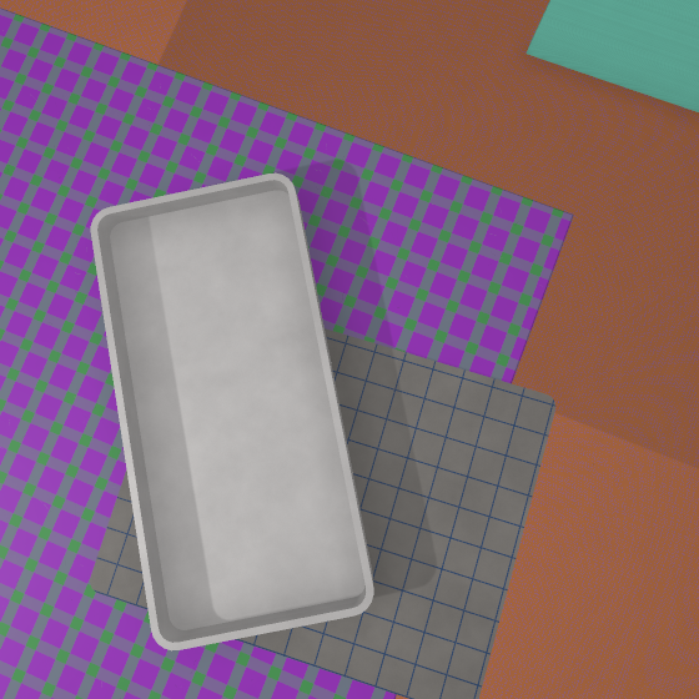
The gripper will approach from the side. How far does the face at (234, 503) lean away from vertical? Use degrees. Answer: 90
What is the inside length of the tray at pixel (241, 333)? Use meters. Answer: 0.396
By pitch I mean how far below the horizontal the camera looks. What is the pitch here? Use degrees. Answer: 84
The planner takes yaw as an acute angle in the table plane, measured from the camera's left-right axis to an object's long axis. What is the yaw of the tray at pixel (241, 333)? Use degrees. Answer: 79
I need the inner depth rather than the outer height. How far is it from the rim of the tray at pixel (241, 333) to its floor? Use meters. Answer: 0.023
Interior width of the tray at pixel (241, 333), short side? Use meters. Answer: 0.186
